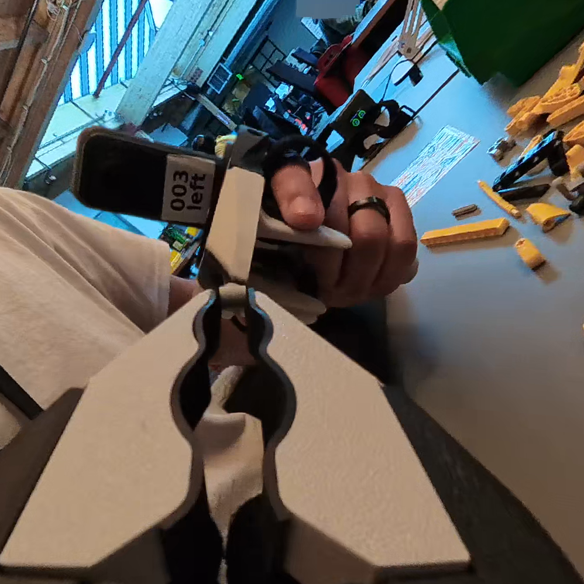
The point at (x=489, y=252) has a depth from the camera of 32.3cm.
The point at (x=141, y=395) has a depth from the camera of 8.8cm.
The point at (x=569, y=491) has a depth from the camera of 17.1cm.
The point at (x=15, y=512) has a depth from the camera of 6.3cm.
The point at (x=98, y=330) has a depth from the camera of 34.7cm.
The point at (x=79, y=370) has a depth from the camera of 31.2cm.
